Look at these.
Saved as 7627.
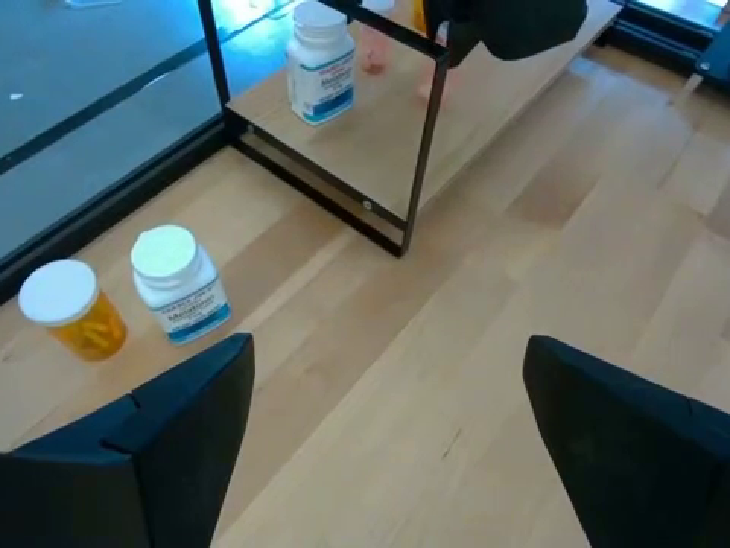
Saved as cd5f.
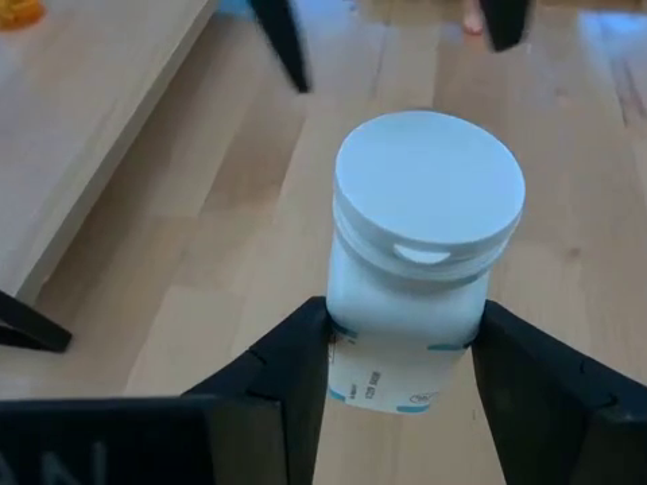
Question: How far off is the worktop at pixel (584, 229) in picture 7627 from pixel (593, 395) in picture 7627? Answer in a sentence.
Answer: The actual distance between pixel (593, 395) in picture 7627 and the worktop at pixel (584, 229) in picture 7627 is close to 0.384 meters.

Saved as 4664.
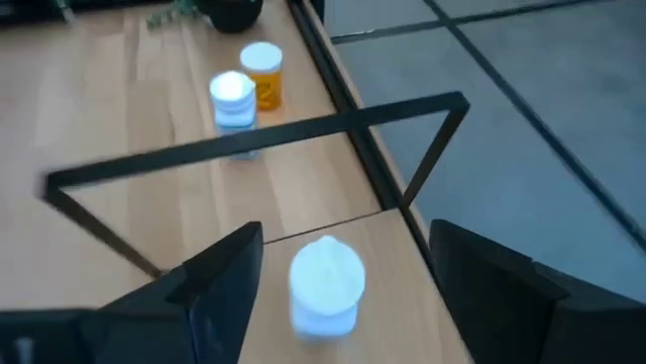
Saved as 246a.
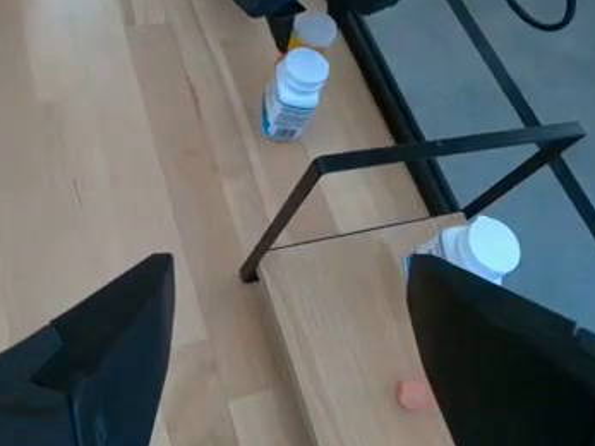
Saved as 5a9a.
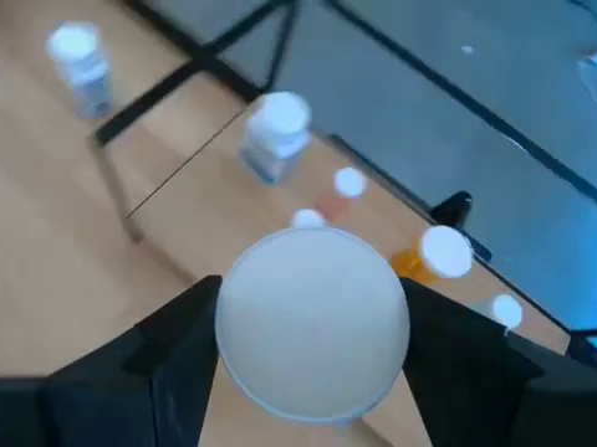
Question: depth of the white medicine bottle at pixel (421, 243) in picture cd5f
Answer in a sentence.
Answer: The white medicine bottle at pixel (421, 243) in picture cd5f sits 0.077 meters from the camera.

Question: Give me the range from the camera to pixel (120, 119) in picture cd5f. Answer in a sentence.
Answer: The distance from the camera to pixel (120, 119) in picture cd5f comes out to 0.280 meters.

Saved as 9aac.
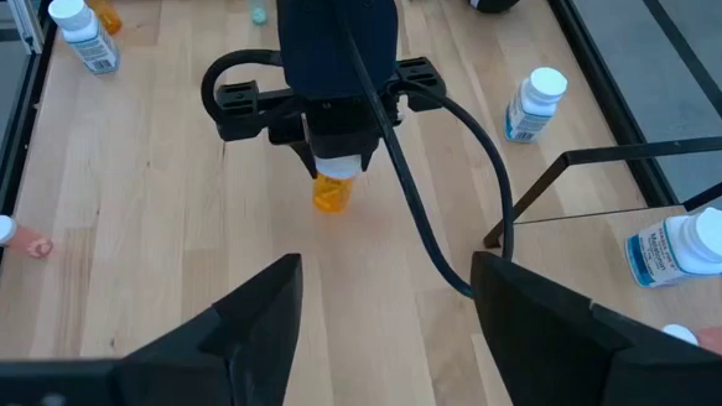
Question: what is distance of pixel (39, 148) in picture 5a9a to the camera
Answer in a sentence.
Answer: The distance from the camera to pixel (39, 148) in picture 5a9a comes out to 0.389 meters.

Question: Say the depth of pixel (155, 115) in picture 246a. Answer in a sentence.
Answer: From the lens, pixel (155, 115) in picture 246a is about 0.497 meters away.

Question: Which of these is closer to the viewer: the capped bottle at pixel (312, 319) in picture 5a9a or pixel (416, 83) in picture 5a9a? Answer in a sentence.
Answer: Of the two, the capped bottle at pixel (312, 319) in picture 5a9a and pixel (416, 83) in picture 5a9a, the one nearest the camera is the capped bottle at pixel (312, 319) in picture 5a9a.

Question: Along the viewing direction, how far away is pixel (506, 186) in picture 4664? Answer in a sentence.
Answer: Pixel (506, 186) in picture 4664 appears at a camera distance of 1.319 meters.

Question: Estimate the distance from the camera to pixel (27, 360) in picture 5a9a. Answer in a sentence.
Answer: The distance between the lens and pixel (27, 360) in picture 5a9a is 0.325 meters.

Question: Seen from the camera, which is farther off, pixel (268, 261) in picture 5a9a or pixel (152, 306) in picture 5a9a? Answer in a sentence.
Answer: Of pixel (268, 261) in picture 5a9a and pixel (152, 306) in picture 5a9a, the more remote from the camera is pixel (152, 306) in picture 5a9a.

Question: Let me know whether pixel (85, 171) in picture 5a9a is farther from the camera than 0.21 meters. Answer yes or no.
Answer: yes

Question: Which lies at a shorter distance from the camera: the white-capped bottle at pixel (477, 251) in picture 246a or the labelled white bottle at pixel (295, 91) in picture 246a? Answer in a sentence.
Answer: Of the white-capped bottle at pixel (477, 251) in picture 246a and the labelled white bottle at pixel (295, 91) in picture 246a, the camera is closer to the white-capped bottle.

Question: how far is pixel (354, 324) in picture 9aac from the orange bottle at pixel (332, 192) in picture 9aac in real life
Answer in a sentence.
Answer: From the orange bottle at pixel (332, 192) in picture 9aac to pixel (354, 324) in picture 9aac it is 0.133 meters.

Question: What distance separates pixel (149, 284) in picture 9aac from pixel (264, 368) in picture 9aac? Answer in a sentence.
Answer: Measured in 3D, the distance from pixel (149, 284) in picture 9aac to pixel (264, 368) in picture 9aac is 0.391 meters.

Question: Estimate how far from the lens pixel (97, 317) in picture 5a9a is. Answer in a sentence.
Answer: Pixel (97, 317) in picture 5a9a appears at a camera distance of 0.350 meters.

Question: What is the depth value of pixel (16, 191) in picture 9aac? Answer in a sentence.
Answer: Pixel (16, 191) in picture 9aac sits 0.441 meters from the camera.

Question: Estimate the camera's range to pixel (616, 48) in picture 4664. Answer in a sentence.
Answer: Pixel (616, 48) in picture 4664 appears at a camera distance of 1.848 meters.

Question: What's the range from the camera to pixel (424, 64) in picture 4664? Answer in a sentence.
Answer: Pixel (424, 64) in picture 4664 sits 1.681 meters from the camera.

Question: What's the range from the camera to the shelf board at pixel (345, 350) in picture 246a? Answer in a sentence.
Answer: The camera depth at the shelf board at pixel (345, 350) in picture 246a is 0.412 meters.

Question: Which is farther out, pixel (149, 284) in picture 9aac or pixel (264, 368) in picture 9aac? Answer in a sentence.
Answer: From the camera's viewpoint, the farther of pixel (149, 284) in picture 9aac and pixel (264, 368) in picture 9aac is pixel (149, 284) in picture 9aac.

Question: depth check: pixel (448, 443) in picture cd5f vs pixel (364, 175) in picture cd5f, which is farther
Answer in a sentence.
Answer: Between pixel (448, 443) in picture cd5f and pixel (364, 175) in picture cd5f, the greater distance from the camera belongs to pixel (448, 443) in picture cd5f.

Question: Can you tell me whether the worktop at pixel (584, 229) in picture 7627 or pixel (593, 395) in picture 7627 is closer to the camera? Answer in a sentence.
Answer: From the camera's viewpoint, the closer of the worktop at pixel (584, 229) in picture 7627 and pixel (593, 395) in picture 7627 is pixel (593, 395) in picture 7627.

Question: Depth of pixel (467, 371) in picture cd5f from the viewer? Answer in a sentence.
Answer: The z-distance from the camera to pixel (467, 371) in picture cd5f is 0.213 meters.

